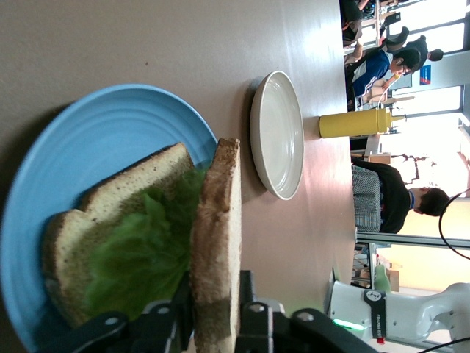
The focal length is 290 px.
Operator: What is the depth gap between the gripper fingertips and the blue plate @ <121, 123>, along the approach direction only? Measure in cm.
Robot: about 4.7 centimeters
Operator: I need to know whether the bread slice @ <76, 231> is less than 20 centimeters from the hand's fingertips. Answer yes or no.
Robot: yes
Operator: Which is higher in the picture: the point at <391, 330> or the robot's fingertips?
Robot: the robot's fingertips
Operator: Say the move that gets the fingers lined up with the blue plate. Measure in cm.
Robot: 7.2 centimeters to the left, then 9.9 centimeters up
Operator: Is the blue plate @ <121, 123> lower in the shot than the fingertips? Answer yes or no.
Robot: no
